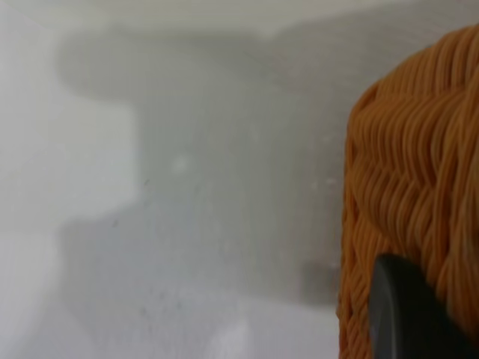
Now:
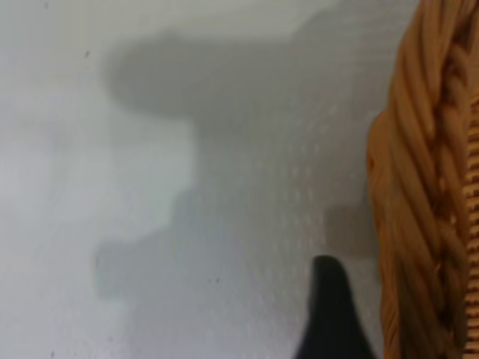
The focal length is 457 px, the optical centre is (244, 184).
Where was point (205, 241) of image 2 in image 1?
[295, 143]
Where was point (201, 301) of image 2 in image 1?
[273, 191]
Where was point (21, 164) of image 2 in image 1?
[183, 18]
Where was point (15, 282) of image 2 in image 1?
[137, 112]
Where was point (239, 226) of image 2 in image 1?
[324, 142]
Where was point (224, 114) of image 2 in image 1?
[349, 47]
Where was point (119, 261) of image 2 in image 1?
[224, 131]
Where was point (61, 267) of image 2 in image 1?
[179, 116]
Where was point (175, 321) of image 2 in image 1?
[247, 199]
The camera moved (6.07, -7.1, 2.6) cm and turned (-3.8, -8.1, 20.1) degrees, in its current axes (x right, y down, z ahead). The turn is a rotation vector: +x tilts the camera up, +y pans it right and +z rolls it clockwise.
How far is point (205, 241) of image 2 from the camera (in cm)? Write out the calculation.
Match in image 1: (295, 143)
Lens distortion: small
Corrected for the turn = (295, 143) rotated by (3.8, 8.1, -20.1) degrees = (338, 84)
Disparity in y = 84 - 241 = -157 px
Pixels from centre = 84 - 184 = -100 px
Depth = (focal length × move down - pixels from centre × move ahead) / disparity = (457 × (-7.1) - (-100) × 2.6) / (-157) = (-3244.7 - (-260)) / (-157) = -2984.7 / (-157) = 19.0 cm
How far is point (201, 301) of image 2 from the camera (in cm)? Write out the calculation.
Match in image 1: (273, 191)
Lens distortion: small
Corrected for the turn = (273, 191) rotated by (3.8, 8.1, -20.1) degrees = (333, 139)
Disparity in y = 139 - 301 = -162 px
Pixels from centre = 139 - 184 = -45 px
Depth = (focal length × move down - pixels from centre × move ahead) / disparity = (457 × (-7.1) - (-45) × 2.6) / (-162) = (-3244.7 - (-117)) / (-162) = -3127.7 / (-162) = 19.3 cm
